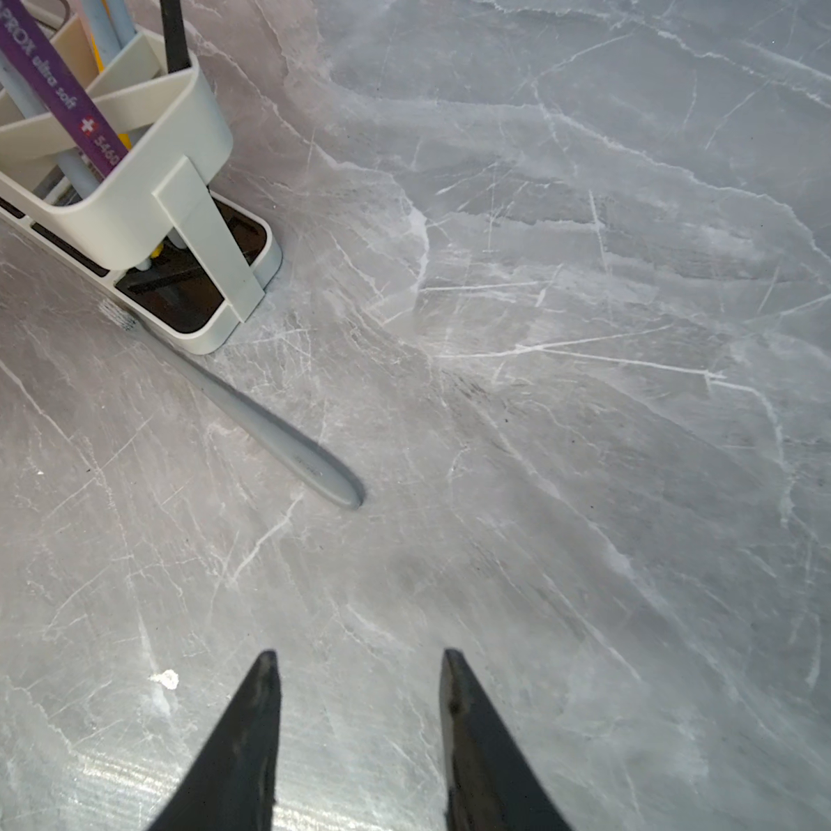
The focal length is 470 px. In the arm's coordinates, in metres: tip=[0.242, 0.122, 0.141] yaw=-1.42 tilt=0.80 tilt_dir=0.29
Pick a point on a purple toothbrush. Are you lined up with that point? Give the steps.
Purple toothbrush: pixel (45, 79)
Going straight down, the gripper lands at: (399, 622)
Gap right in the image ≈ -0.109 m
Gap up in the image ≈ 0.164 m
Image right, in the arm's axes = (cos(yaw), sin(yaw)) = (cos(-1.42), sin(-1.42)) = (0.150, -0.989)
Image up, in the arm's axes = (-sin(yaw), cos(yaw)) = (0.989, 0.150)
Move = gap right × image right + gap up × image up = -0.109 × (0.150, -0.989) + 0.164 × (0.989, 0.150) = (0.146, 0.132) m
Goal = tip + move = (0.242, 0.122) + (0.146, 0.132) = (0.388, 0.254) m
Distance to move = √(0.146² + 0.132²) = 0.197 m
Lined up (within 0.02 m)? 0.197 ≥ 0.02, so no
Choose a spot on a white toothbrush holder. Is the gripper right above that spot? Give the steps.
White toothbrush holder: pixel (138, 210)
Going straight down, the gripper lands at: (399, 622)
Gap right in the image ≈ -0.090 m
Gap up in the image ≈ 0.139 m
Image right, in the arm's axes = (cos(yaw), sin(yaw)) = (cos(-1.42), sin(-1.42)) = (0.150, -0.989)
Image up, in the arm's axes = (-sin(yaw), cos(yaw)) = (0.989, 0.150)
Move = gap right × image right + gap up × image up = -0.090 × (0.150, -0.989) + 0.139 × (0.989, 0.150) = (0.124, 0.110) m
Goal = tip + move = (0.242, 0.122) + (0.124, 0.110) = (0.366, 0.232) m
Distance to move = √(0.124² + 0.110²) = 0.166 m
Lined up (within 0.02 m)? 0.166 ≥ 0.02, so no
